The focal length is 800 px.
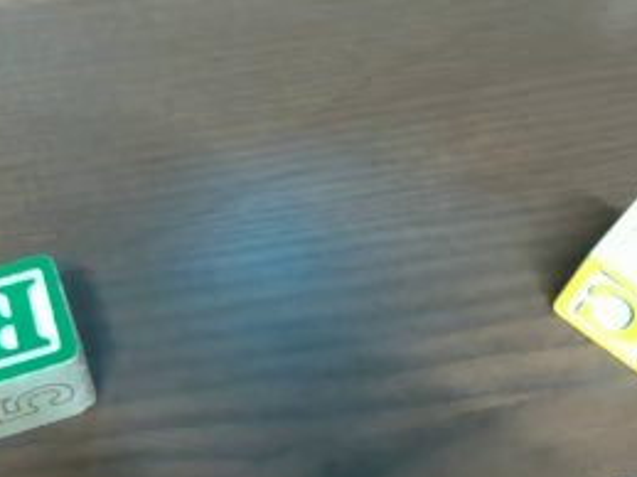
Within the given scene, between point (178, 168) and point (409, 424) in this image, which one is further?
point (178, 168)

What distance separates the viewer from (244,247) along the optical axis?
230 millimetres

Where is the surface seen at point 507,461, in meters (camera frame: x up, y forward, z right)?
(-0.055, 0.203, 0.046)

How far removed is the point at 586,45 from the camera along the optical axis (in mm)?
288

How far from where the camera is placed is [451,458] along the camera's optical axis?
0.202 metres

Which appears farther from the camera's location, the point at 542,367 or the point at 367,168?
the point at 367,168

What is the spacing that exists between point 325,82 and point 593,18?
0.335 feet

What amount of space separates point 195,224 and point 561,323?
105 mm

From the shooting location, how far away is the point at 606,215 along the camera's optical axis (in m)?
0.248

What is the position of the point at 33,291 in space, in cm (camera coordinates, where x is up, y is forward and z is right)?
(-1.2, 18.0, -6.7)

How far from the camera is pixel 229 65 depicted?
10.59 inches

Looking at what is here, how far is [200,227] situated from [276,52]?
2.99 inches

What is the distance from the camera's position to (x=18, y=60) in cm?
26.2

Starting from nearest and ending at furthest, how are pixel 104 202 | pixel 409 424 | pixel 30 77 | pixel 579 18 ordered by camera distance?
1. pixel 409 424
2. pixel 104 202
3. pixel 30 77
4. pixel 579 18

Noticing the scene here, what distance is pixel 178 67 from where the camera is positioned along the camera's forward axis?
26.6 centimetres

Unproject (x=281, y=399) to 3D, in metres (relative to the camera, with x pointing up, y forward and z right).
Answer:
(-0.041, 0.206, -0.010)

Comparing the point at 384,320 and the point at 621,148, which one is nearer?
the point at 384,320

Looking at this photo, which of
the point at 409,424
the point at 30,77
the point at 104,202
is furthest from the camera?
the point at 30,77

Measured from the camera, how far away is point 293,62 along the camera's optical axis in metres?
0.272

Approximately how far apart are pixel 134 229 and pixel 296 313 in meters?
0.054

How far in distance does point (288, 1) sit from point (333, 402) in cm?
15.2

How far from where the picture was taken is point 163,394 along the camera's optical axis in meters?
0.203
